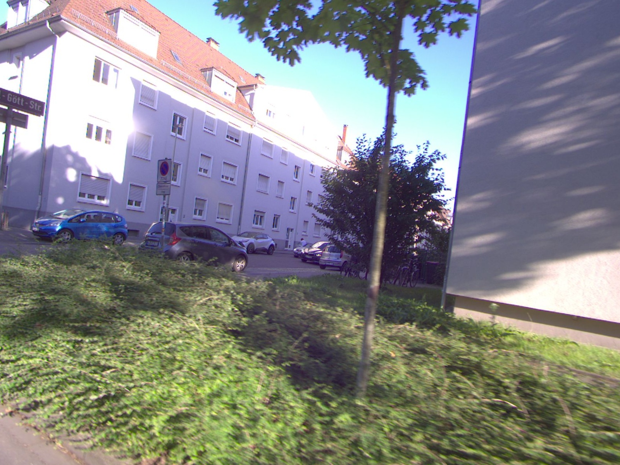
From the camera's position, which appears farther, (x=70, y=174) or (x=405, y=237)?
(x=70, y=174)

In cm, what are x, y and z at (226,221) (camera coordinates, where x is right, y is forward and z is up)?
(-673, 3061, 87)

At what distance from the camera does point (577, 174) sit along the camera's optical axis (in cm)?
801

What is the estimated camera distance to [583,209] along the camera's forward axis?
793cm

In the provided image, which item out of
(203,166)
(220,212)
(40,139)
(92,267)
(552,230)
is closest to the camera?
(92,267)

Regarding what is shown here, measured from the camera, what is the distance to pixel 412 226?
11699 millimetres

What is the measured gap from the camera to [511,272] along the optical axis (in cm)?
846

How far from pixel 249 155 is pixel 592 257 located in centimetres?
2711

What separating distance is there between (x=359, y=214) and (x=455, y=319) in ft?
14.5

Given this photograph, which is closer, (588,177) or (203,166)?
(588,177)

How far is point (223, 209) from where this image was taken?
98.9 ft

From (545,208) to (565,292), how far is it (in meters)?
1.72

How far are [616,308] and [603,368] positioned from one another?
2507 mm

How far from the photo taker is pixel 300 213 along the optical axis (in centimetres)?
3950

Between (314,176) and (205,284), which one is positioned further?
(314,176)

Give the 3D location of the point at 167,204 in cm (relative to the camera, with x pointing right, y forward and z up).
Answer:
(-959, 2547, 183)

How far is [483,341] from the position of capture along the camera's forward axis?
20.8 ft

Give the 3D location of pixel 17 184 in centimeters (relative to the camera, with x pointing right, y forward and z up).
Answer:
(-1602, 2059, 253)

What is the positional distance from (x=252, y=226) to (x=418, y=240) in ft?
72.3

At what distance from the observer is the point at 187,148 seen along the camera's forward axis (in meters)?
26.4

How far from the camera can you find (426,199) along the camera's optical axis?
1186 centimetres

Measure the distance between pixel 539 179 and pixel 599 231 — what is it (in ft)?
4.87

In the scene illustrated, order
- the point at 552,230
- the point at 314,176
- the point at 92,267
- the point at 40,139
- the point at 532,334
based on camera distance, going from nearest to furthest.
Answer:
the point at 92,267 < the point at 532,334 < the point at 552,230 < the point at 40,139 < the point at 314,176
